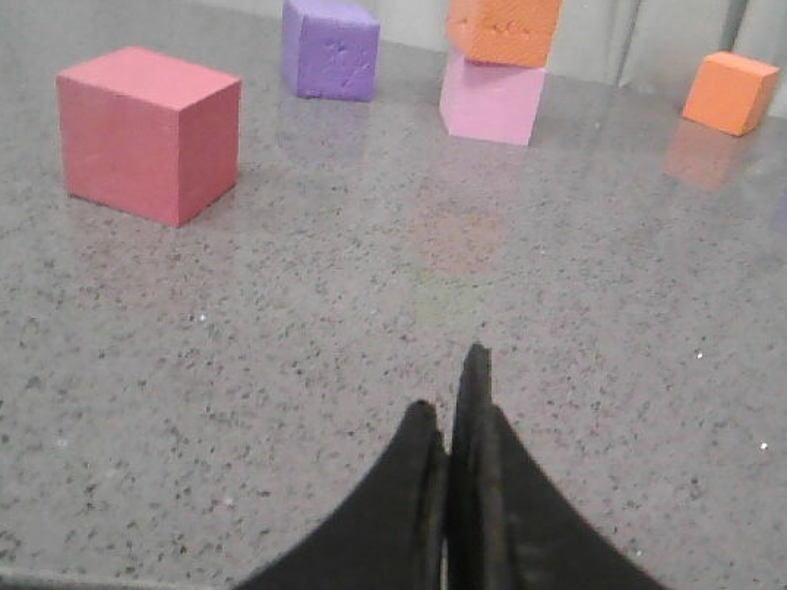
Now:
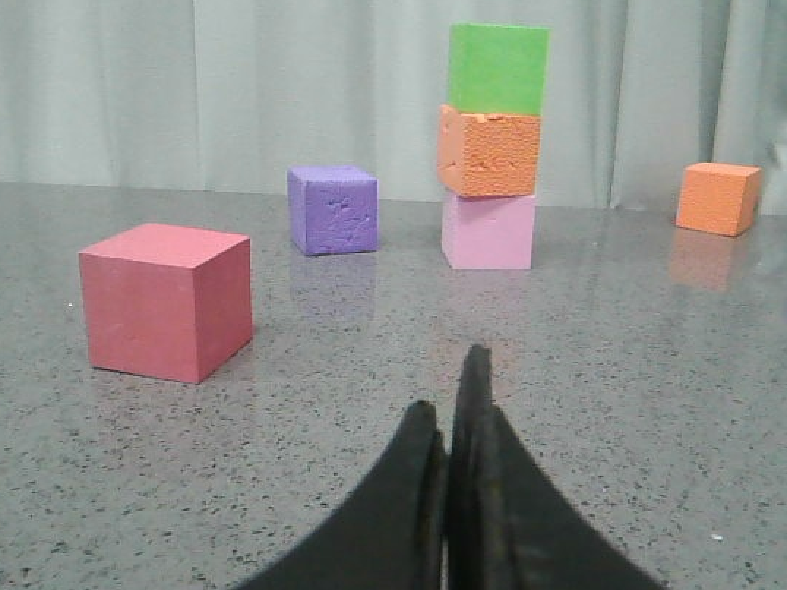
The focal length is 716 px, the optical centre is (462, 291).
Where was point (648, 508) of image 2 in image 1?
[609, 415]
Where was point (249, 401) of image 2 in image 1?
[229, 254]
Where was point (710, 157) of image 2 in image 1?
[731, 46]
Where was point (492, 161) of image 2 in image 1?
[506, 26]
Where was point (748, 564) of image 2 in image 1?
[694, 481]
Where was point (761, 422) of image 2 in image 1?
[729, 341]
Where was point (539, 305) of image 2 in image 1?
[532, 188]
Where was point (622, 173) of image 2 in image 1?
[637, 51]
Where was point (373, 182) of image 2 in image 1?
[375, 26]
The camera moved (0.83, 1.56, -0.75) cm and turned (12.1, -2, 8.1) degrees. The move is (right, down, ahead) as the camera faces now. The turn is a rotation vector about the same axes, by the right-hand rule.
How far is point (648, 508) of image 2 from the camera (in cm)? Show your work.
Same point in image 1: (609, 415)
Lens distortion: small
Corrected for the turn = (609, 415) rotated by (-12.1, 2, -8.1) degrees = (673, 554)
Shift in y = 554 - 508 = 46 px
Pixels from centre = 554 - 291 = 263 px
Depth = (focal length * move down - pixels from centre * move ahead) / shift = (716 * 1.56 - 263 * (-0.75)) / 46 = (1116.96 - (-197.25)) / 46 = 1314.21 / 46 = 28.6 cm
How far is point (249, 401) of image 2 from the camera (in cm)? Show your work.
Same point in image 1: (229, 254)
Lens distortion: small
Corrected for the turn = (229, 254) rotated by (-12.1, 2, -8.1) degrees = (261, 437)
Shift in y = 437 - 401 = 36 px
Pixels from centre = 437 - 291 = 146 px
Depth = (focal length * move down - pixels from centre * move ahead) / shift = (716 * 1.56 - 146 * (-0.75)) / 36 = (1116.96 - (-109.5)) / 36 = 1226.46 / 36 = 34.1 cm
